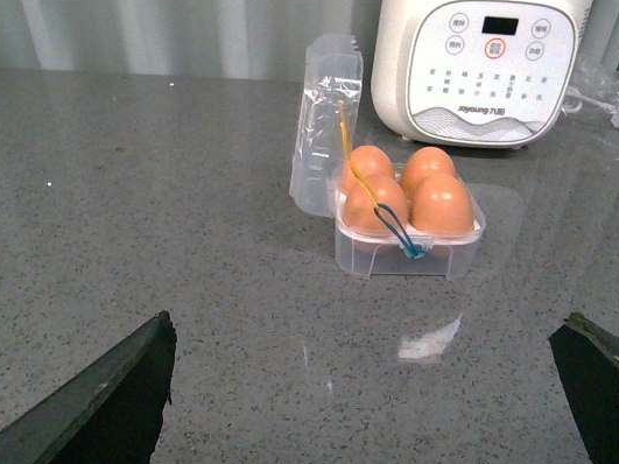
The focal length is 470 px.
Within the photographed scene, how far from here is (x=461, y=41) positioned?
16.82 inches

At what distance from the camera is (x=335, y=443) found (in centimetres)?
21.3

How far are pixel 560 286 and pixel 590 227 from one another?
10.3 cm

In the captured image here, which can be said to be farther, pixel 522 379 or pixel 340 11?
pixel 340 11

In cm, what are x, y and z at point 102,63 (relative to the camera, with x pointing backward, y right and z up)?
(-73.6, -32.6, 26.5)

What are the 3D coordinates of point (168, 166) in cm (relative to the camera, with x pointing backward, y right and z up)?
(-45.8, -13.7, 6.4)

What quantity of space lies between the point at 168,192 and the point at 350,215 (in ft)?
0.613

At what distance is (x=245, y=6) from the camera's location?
0.676 m

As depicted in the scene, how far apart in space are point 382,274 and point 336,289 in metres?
0.036

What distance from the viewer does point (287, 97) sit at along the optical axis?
66.4 cm

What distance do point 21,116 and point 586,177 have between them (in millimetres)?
645

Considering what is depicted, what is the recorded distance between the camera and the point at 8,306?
28.5 cm

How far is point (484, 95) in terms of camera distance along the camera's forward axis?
448 millimetres

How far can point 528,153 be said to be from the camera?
0.515 meters

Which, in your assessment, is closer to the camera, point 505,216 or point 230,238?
point 230,238

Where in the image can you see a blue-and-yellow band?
[395, 231]

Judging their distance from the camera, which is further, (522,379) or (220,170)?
(220,170)

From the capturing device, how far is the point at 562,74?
1.423 ft
